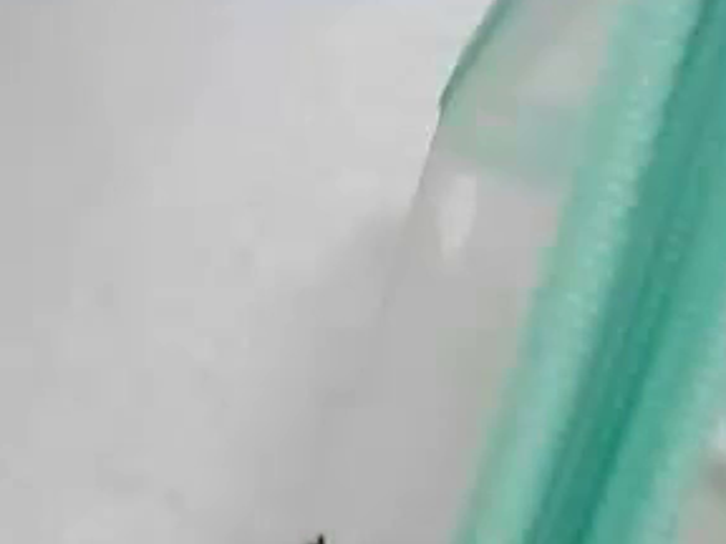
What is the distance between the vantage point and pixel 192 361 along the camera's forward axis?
27.0 centimetres

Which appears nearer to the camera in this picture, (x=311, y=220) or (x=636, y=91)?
(x=636, y=91)

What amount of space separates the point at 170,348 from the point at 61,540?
51mm

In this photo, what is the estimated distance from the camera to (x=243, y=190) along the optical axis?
29.1 cm

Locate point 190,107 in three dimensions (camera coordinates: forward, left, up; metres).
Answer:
(0.310, 0.046, 0.044)

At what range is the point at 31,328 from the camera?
0.947 ft

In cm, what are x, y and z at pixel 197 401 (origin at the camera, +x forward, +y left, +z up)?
(26.4, 3.8, -3.0)

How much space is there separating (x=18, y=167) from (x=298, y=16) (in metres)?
0.087

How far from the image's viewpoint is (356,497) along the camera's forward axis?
227 millimetres

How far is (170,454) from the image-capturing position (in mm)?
258

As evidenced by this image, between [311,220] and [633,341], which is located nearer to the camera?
[633,341]

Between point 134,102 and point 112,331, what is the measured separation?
7.0 centimetres

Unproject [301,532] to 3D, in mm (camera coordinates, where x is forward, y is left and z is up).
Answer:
(238, 13, -55)

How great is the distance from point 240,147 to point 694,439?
0.222m

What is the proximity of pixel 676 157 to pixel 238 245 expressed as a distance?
0.196 metres

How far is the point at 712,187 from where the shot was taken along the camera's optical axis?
3.67 inches

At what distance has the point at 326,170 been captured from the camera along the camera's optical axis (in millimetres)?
286

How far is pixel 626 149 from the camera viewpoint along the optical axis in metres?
0.093

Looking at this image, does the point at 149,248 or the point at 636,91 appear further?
the point at 149,248

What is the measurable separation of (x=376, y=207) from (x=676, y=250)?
18.4 centimetres

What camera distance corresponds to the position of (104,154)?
1.020ft
